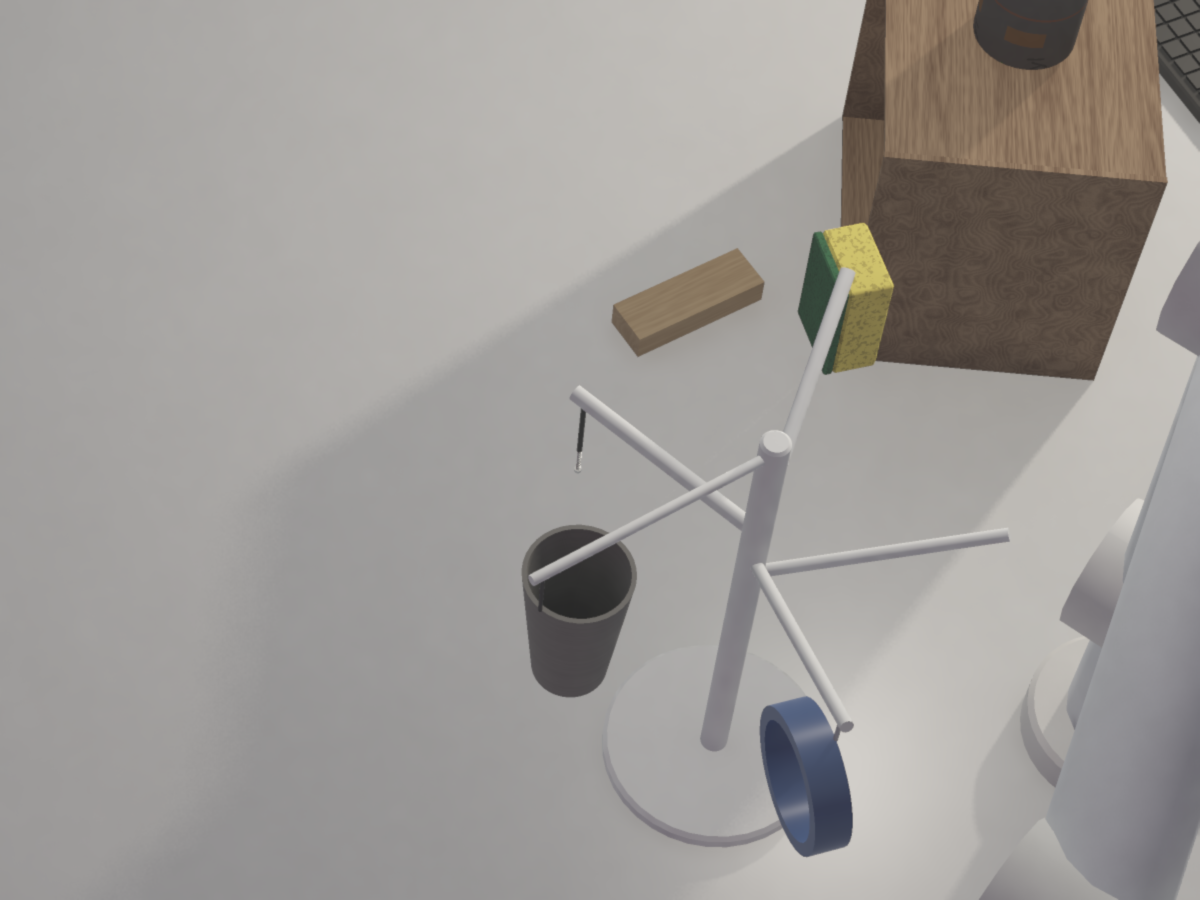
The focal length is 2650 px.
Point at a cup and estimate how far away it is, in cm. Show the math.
Position in the image: (576, 594)
Edges: (525, 611), (626, 611)
Apparent size = 626 − 525 = 101 px
Actual size ≈ 6.0 cm
Depth = focal length × actual size ÷ apparent size = 2650 × 6.0 ÷ 101 = 157.4 cm
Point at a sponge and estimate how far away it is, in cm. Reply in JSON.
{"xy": [860, 299], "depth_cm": 168.8}
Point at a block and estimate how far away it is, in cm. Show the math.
Position in the image: (687, 302)
Edges: (620, 333), (755, 270)
Apparent size = √((755 − 620)² + (333 − 270)²) = 149 px
Actual size ≈ 12.2 cm
Depth = focal length × actual size ÷ apparent size = 2650 × 12.2 ÷ 149 = 217.0 cm
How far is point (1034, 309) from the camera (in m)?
2.02
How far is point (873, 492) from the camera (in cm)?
201.4
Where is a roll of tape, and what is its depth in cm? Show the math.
Position in the image: (820, 770)
Edges: (787, 701), (825, 852)
Apparent size = √((825 − 787)² + (852 − 701)²) = 156 px
Actual size ≈ 9.2 cm
Depth = focal length × actual size ÷ apparent size = 2650 × 9.2 ÷ 156 = 156.3 cm
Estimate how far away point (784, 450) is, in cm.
156.0
